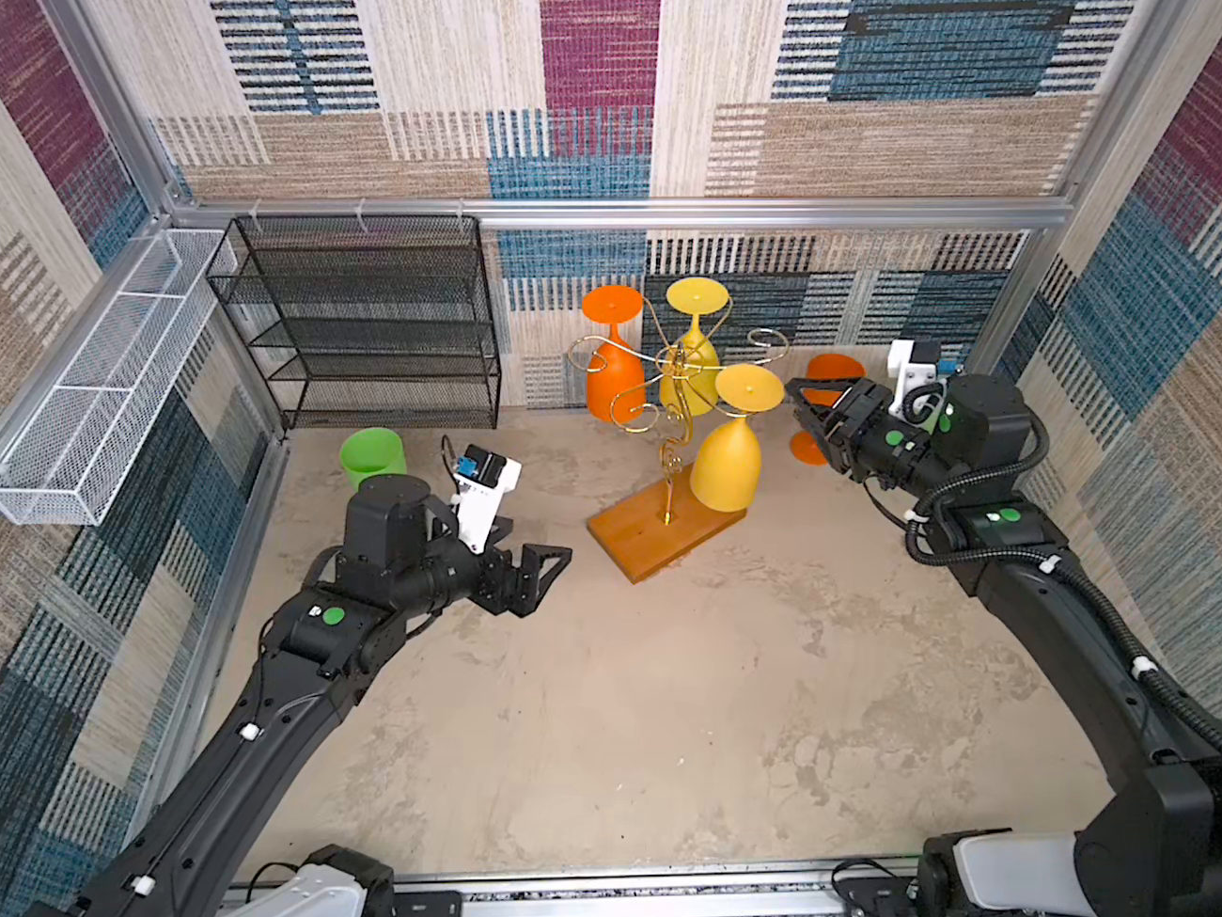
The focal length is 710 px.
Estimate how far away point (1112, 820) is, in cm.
44.5
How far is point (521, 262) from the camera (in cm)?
105.9
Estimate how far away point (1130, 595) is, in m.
0.898
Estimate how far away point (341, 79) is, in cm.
84.2
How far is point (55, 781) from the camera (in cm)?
74.7
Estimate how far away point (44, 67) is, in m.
0.754
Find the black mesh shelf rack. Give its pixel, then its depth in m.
(355, 322), 1.130 m
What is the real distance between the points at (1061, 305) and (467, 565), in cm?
93.0
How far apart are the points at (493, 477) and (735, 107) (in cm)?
59.0
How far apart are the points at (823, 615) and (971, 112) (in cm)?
67.7
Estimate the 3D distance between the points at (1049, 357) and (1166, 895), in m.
0.831
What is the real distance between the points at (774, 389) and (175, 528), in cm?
80.6
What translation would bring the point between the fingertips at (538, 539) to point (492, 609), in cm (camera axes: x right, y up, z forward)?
-3.5, -5.7, -8.9
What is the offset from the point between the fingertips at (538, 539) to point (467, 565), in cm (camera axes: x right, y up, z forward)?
-5.5, -1.5, -10.3
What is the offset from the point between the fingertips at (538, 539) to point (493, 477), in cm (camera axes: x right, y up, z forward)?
-3.2, 6.4, -10.3
